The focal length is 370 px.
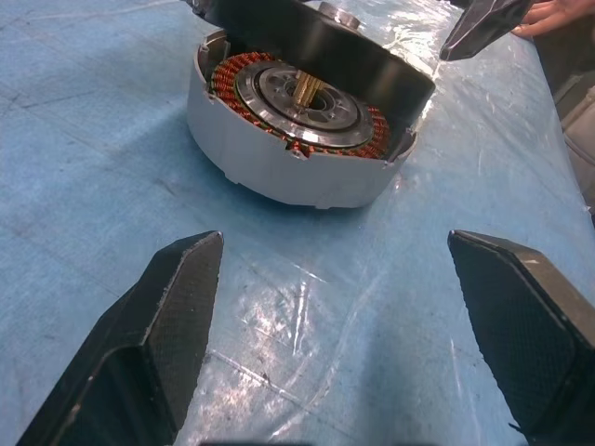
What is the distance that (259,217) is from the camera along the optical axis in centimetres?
13.7

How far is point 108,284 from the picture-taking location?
0.336 ft

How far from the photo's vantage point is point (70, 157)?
0.126 m

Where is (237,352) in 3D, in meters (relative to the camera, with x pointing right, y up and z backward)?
(-0.017, -0.036, -0.102)

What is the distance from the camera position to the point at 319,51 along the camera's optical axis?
0.375 feet

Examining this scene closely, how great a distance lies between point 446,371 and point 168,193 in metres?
0.112

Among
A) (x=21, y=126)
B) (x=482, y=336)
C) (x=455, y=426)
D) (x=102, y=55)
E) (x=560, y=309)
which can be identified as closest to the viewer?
(x=560, y=309)

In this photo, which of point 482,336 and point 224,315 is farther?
point 224,315

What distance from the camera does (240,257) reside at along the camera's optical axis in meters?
0.123

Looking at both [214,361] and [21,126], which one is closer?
[214,361]

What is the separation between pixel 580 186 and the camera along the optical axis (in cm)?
26.9

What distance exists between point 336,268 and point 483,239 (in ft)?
0.190

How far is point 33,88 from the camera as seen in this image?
142 millimetres

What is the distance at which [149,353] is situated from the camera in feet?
0.195

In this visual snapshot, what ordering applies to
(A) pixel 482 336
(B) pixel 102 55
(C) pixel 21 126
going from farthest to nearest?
(B) pixel 102 55 > (C) pixel 21 126 > (A) pixel 482 336

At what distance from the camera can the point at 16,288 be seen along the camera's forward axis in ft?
0.311

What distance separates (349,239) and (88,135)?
0.106 m

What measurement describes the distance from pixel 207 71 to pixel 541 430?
0.495ft

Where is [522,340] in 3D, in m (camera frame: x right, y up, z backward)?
(0.044, -0.023, -0.071)

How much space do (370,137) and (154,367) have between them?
0.391ft

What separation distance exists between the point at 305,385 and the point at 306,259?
0.143ft

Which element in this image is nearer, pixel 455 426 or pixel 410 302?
pixel 455 426

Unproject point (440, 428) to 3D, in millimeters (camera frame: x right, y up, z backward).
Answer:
(41, -60, -106)
